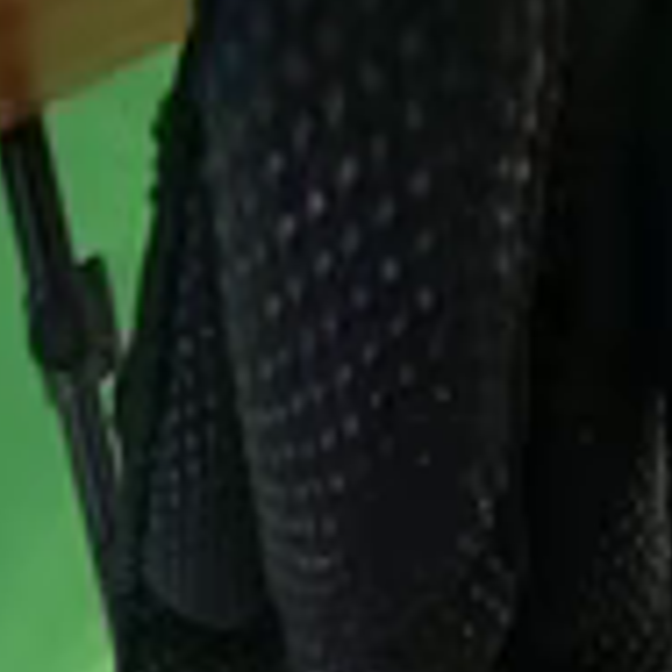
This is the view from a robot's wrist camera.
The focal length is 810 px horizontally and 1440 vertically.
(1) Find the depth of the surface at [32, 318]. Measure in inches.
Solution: 15.3
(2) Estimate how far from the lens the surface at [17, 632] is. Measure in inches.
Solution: 46.6
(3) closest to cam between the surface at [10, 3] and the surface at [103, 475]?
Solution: surface at [10, 3]
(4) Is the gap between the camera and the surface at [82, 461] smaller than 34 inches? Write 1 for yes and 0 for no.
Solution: 1
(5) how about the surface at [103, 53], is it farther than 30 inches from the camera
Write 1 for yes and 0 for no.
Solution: 0
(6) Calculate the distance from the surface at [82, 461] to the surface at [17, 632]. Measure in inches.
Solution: 34.6
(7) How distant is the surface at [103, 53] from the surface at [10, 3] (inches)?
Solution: 2.5
